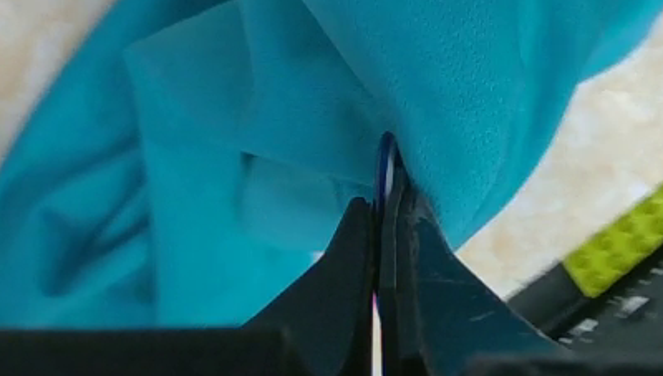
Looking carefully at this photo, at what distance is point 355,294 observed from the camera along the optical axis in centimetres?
9.5

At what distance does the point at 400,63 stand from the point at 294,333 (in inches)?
3.01

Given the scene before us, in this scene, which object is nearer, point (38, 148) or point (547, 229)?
point (38, 148)

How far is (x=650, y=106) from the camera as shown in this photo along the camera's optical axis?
36.3 centimetres

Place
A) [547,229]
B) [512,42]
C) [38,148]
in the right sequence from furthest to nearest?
[547,229], [38,148], [512,42]

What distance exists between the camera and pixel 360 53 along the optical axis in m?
0.149

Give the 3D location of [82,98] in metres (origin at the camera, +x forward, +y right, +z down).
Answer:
(0.315, -0.107, -0.039)

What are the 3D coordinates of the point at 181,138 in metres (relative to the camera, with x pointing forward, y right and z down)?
(0.306, -0.062, -0.021)

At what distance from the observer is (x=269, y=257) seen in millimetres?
336

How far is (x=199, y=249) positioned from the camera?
0.329 m

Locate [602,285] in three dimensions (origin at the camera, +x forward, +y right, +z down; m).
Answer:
(0.394, 0.151, 0.054)

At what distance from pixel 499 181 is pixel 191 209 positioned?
0.634 feet

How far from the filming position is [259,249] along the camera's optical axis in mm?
333

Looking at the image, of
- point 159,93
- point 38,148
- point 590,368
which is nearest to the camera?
point 590,368

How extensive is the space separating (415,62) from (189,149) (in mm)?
184

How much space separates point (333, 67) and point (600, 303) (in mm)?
280

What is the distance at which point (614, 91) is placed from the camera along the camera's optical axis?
358 millimetres

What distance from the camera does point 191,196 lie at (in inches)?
12.60

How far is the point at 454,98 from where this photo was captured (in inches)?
5.61

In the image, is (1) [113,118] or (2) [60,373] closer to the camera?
(2) [60,373]

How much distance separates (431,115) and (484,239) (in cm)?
24.2

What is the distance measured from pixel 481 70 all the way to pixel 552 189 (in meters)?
0.243

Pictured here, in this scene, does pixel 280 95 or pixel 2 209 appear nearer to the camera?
pixel 280 95
